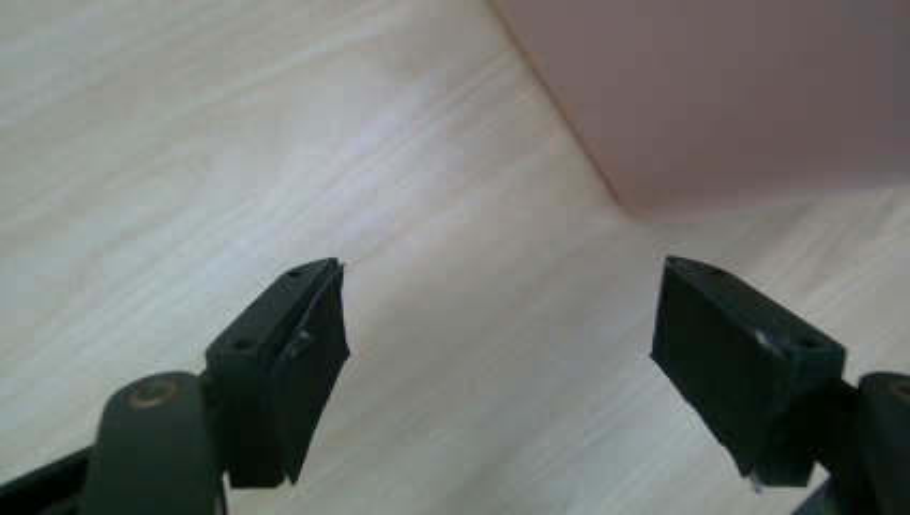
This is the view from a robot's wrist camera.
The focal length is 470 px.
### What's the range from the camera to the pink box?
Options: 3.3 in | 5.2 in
5.2 in

